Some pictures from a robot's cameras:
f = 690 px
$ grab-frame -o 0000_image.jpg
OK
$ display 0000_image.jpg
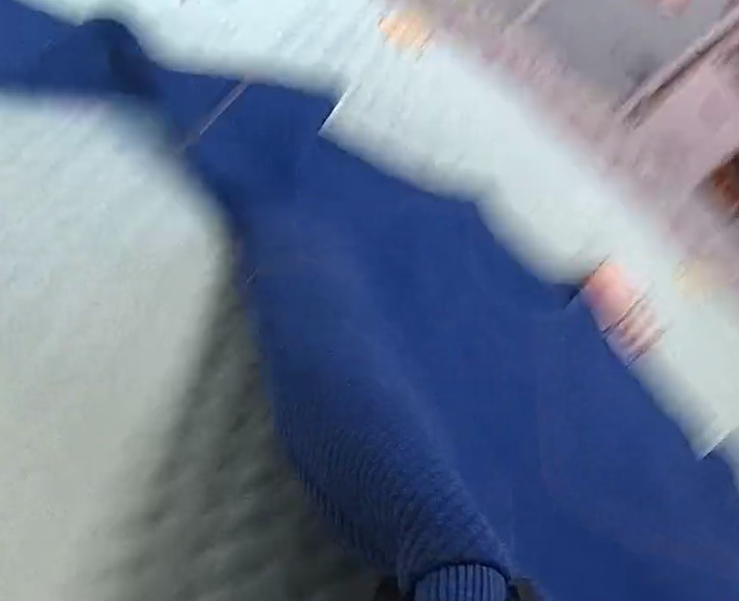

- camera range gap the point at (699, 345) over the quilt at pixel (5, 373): 55.6 centimetres
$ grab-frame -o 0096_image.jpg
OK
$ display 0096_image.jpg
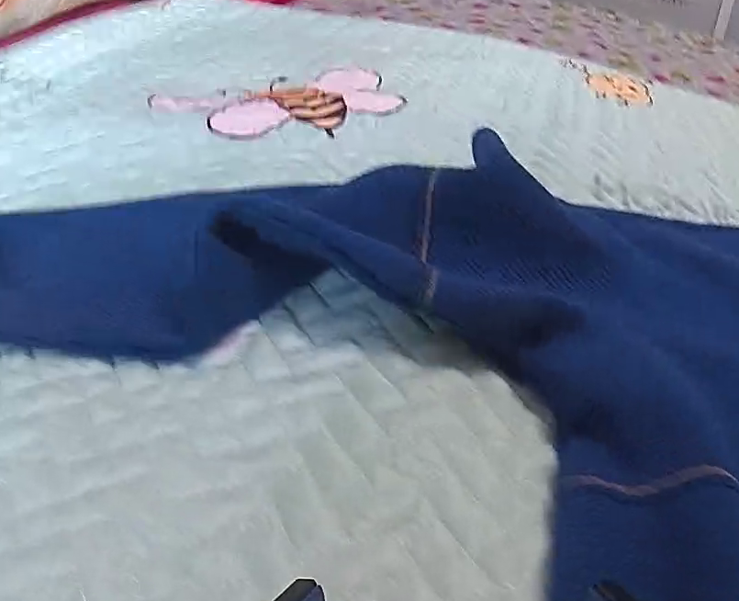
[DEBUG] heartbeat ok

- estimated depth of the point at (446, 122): 47.7 centimetres
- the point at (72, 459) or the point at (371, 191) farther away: the point at (371, 191)
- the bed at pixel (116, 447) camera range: 19.9 centimetres
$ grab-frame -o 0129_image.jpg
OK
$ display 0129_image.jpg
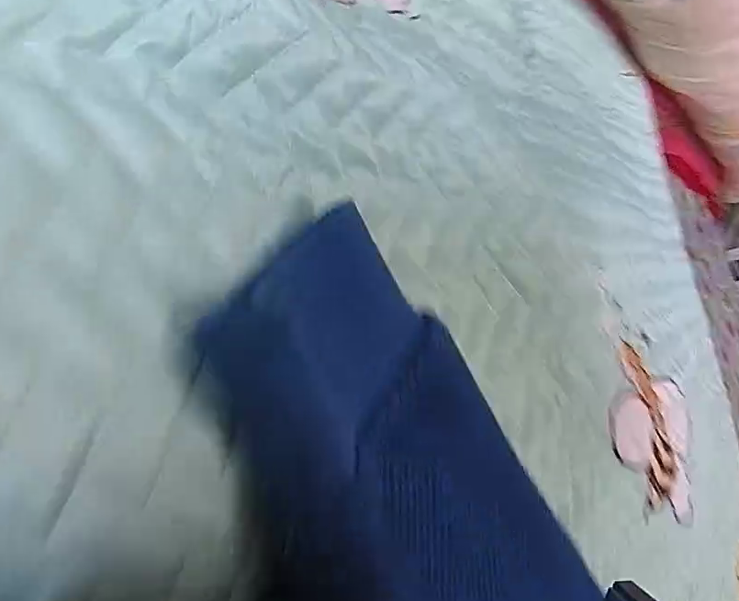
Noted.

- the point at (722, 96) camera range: 66.8 centimetres
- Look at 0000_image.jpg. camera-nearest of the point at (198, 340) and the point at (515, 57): the point at (198, 340)
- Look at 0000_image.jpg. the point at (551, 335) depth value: 46.6 centimetres
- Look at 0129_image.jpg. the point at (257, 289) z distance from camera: 14.7 centimetres
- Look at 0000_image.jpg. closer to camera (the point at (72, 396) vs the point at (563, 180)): the point at (72, 396)
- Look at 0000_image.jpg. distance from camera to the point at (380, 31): 76.3 centimetres
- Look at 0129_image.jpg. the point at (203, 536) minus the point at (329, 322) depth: -3.4 centimetres
